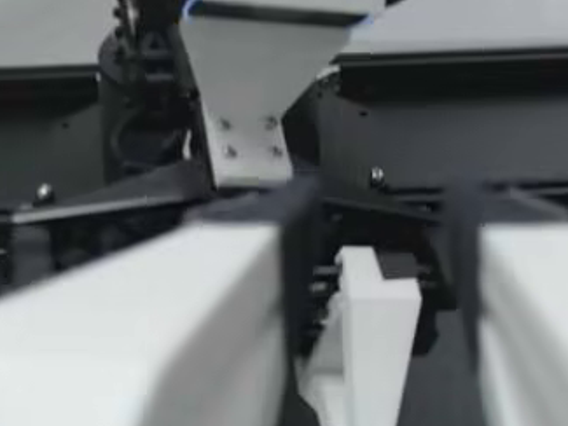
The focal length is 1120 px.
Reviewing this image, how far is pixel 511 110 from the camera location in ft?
2.432

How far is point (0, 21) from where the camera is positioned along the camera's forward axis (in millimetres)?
881

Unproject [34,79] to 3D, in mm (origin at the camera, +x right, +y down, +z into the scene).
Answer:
(-170, -91, 768)

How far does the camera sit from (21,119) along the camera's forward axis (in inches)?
29.60

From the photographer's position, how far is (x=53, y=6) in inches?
34.69

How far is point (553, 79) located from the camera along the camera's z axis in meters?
0.772

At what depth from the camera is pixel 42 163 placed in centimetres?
71.0

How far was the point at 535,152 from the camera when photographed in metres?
0.699

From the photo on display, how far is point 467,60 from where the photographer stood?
770mm

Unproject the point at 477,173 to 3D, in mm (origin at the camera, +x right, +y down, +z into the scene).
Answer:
(119, -24, 679)

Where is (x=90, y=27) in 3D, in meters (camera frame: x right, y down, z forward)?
(-0.150, -0.144, 0.870)

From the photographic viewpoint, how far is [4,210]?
2.136ft
